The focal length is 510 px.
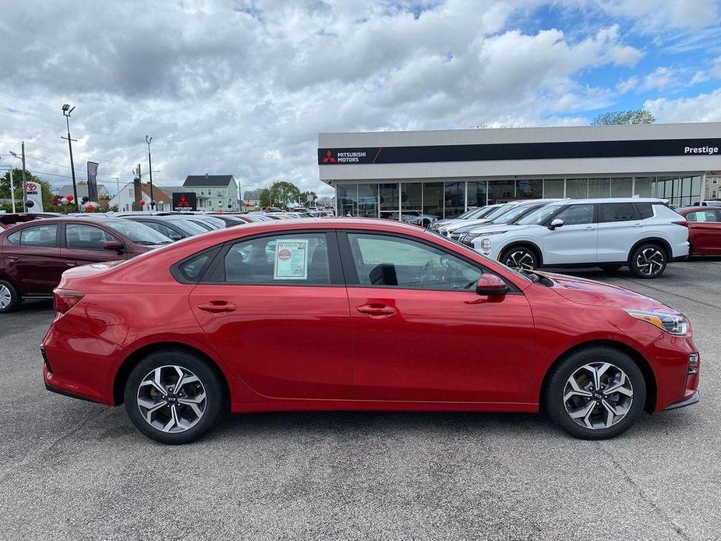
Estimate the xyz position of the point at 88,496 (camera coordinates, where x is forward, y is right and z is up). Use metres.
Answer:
(2.93, -1.57, -1.31)

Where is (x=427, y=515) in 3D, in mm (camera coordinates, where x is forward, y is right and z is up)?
(2713, 358, -1309)

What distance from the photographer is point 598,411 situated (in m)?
3.48

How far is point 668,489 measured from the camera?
2910 millimetres

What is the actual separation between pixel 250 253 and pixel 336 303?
0.73 meters

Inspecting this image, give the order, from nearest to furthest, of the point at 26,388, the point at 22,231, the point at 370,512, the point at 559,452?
1. the point at 370,512
2. the point at 559,452
3. the point at 26,388
4. the point at 22,231

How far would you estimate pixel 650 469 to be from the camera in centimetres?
313

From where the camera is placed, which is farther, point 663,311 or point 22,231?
point 22,231

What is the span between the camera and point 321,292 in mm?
3412

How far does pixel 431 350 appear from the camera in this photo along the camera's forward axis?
3359 millimetres

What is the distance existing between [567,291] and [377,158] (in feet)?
79.8

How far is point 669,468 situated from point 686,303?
5.94 meters

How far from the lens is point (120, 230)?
858cm

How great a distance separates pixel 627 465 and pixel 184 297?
306 centimetres

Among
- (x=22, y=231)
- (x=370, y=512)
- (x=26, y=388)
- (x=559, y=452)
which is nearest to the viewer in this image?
(x=370, y=512)

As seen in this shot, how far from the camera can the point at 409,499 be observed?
2855 mm

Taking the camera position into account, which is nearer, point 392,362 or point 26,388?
point 392,362

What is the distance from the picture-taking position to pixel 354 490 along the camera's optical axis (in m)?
2.96

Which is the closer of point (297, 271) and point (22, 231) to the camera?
point (297, 271)

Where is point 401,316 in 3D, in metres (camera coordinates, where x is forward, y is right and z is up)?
(3.34, 0.27, -0.30)

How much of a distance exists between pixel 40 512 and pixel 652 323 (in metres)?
3.90

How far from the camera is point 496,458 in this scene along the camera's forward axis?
129 inches

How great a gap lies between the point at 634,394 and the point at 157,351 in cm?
324
